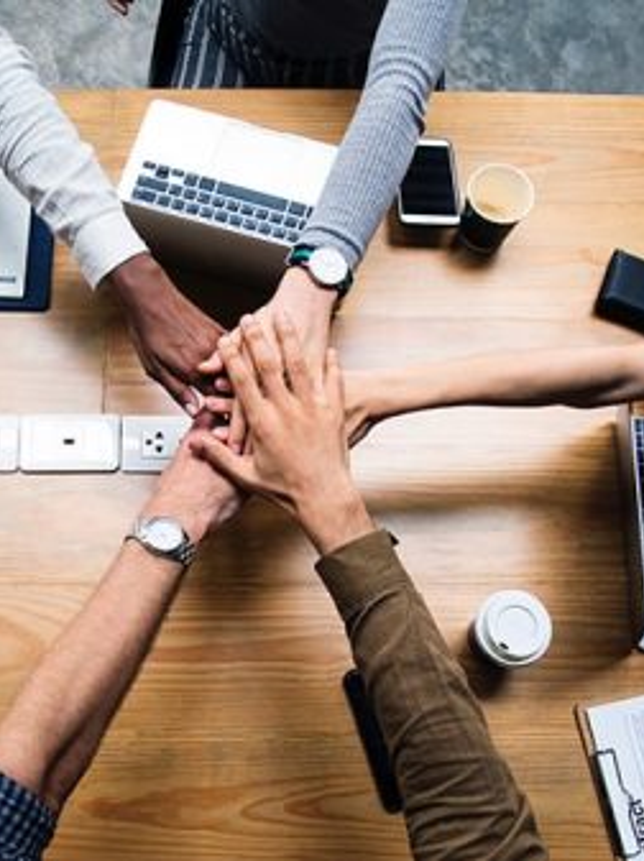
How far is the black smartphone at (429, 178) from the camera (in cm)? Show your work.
Opposite edges: (429, 138), (429, 228)
Actual size parallel to the image plane ~ 12.1 cm
Size in pixels = 228 - 138 = 90 px
Focal length ~ 1070 px
Distance = focal length * actual size / size in pixels = 1070 * 12.1 / 90 = 143.9 cm
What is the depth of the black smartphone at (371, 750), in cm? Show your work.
Opposite edges: (349, 670), (395, 813)
Actual size parallel to the image plane ~ 17.2 cm
Size in pixels = sqrt((395 - 349)**2 + (813 - 670)**2) = 150 px
Distance = focal length * actual size / size in pixels = 1070 * 17.2 / 150 = 122.7 cm
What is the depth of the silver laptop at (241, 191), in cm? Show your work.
Opposite edges: (125, 163), (311, 215)
Actual size parallel to the image plane ~ 23.8 cm
Size in pixels = sqrt((311 - 125)**2 + (215 - 163)**2) = 193 px
Distance = focal length * actual size / size in pixels = 1070 * 23.8 / 193 = 131.9 cm
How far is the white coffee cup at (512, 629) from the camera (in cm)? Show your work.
Opposite edges: (471, 629), (553, 629)
Actual size parallel to the image plane ~ 9.3 cm
Size in pixels = 553 - 471 = 82 px
Distance = focal length * actual size / size in pixels = 1070 * 9.3 / 82 = 121.4 cm
